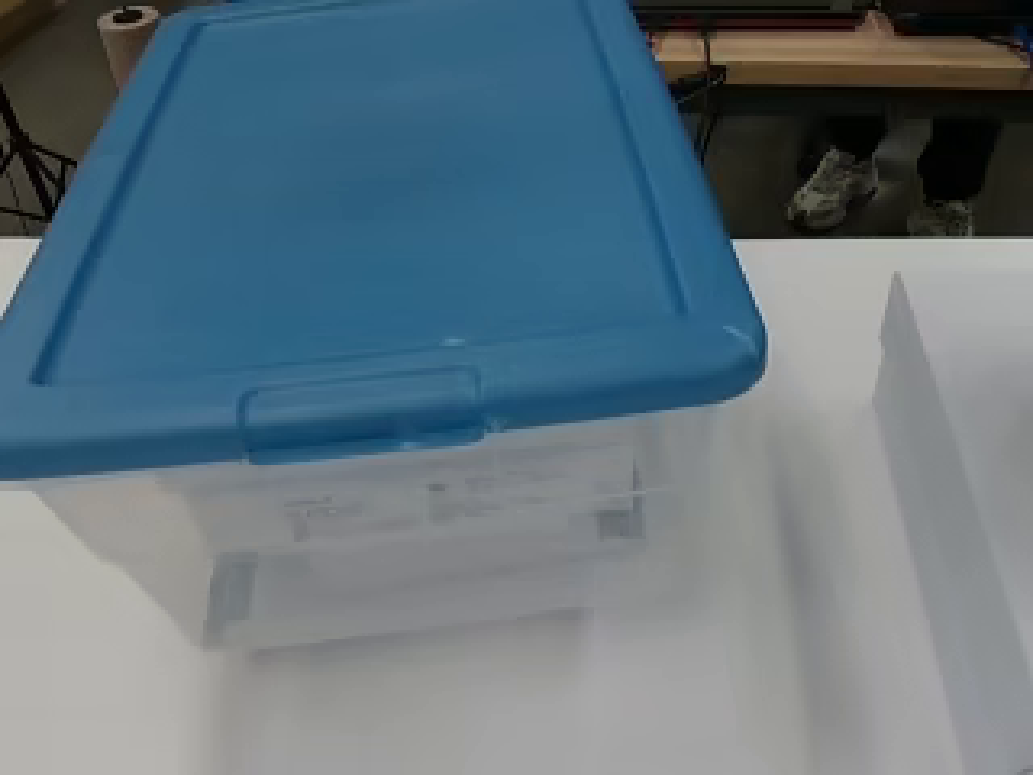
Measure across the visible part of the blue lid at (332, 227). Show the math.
Physical size ≈ 28.9 cm
Edge pixels: (44, 248), (710, 201)
Size in the image = √((710 - 44)² + (248 - 201)²) = 668 px
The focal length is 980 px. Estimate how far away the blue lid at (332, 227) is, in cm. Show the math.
Depth = focal length · physical size / size in the image = 980 · 28.9 / 668 = 42.4 cm
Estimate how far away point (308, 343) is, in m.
0.392
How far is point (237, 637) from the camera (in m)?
0.473
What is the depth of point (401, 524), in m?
0.429
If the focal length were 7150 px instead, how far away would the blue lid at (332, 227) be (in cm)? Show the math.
Depth = focal length · physical size / size in the image = 7150 · 28.9 / 668 = 309.3 cm
